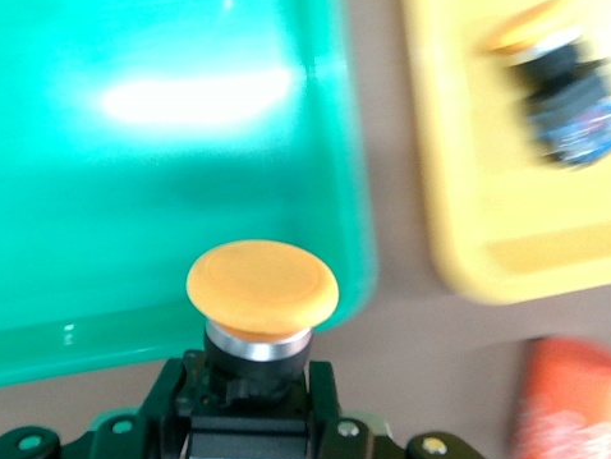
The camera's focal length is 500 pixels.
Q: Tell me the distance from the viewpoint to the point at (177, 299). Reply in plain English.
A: About 26.0 cm.
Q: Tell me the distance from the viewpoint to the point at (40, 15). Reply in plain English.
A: About 22.6 cm.
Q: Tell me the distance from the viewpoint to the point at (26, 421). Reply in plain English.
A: About 26.2 cm.
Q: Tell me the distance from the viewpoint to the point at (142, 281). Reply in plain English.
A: About 25.6 cm.
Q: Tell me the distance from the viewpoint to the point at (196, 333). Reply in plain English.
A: About 24.8 cm.
